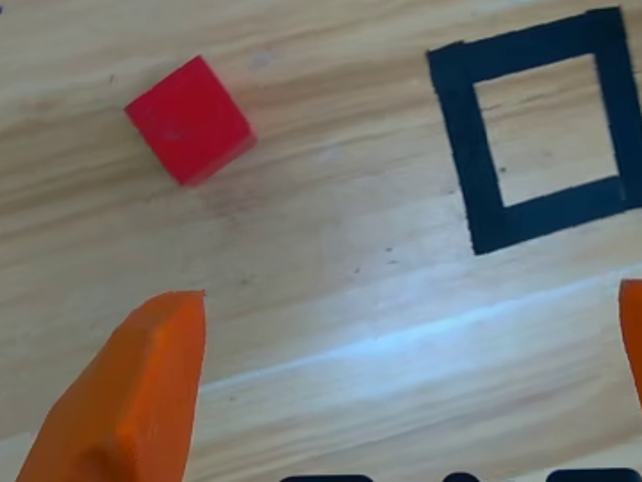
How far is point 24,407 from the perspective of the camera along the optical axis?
344 millimetres

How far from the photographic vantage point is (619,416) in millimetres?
355

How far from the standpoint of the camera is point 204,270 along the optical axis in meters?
0.34

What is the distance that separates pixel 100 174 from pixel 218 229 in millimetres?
60

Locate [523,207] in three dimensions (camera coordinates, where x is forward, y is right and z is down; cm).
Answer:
(34.9, 10.2, -1.7)

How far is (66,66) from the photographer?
33.8 centimetres

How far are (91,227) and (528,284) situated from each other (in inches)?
8.51

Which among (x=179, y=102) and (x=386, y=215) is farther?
(x=386, y=215)

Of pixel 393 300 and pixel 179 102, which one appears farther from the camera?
pixel 393 300

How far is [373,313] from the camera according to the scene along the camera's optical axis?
348mm

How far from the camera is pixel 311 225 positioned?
34.5cm

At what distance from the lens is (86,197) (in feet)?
1.12

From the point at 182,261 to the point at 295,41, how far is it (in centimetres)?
11.8

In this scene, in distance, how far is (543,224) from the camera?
0.35 m

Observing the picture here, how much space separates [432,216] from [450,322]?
5.4 centimetres

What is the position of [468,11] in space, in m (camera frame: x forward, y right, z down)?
(0.343, 0.072, -0.112)

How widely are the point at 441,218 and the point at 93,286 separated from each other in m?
0.17

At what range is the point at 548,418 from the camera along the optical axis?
0.35 meters

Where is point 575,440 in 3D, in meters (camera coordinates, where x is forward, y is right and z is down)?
(0.355, 0.133, 0.104)

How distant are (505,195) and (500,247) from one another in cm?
2.6

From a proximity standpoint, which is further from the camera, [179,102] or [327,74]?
[327,74]
